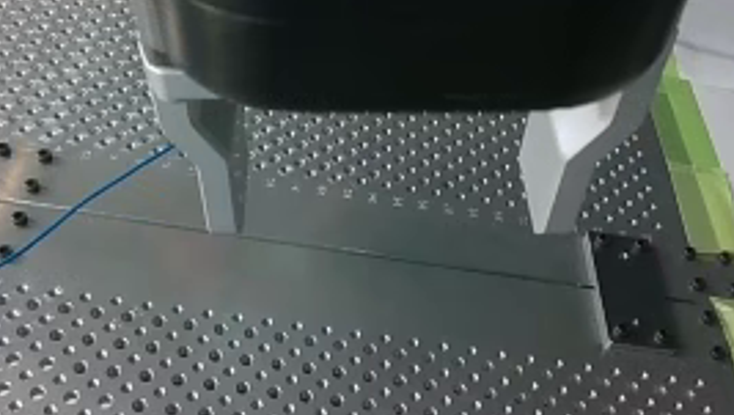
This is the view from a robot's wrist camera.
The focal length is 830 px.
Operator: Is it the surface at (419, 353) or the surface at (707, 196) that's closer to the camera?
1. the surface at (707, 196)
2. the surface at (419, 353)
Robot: 2
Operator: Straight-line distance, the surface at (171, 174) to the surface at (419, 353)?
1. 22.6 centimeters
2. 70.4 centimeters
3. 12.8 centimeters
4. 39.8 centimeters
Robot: 1
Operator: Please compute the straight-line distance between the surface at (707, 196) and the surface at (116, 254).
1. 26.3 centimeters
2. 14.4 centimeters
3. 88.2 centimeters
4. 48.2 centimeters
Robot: 4
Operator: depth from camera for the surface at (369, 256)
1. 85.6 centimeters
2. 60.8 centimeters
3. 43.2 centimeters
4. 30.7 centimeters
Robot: 2
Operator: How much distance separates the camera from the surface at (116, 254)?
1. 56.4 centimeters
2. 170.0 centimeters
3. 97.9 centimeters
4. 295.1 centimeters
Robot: 1
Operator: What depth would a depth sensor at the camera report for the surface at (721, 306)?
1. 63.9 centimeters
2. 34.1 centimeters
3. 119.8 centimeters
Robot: 1
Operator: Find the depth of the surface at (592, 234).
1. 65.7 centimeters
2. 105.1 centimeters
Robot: 1
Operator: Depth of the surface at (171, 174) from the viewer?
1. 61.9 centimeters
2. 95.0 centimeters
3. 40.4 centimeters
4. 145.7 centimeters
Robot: 1
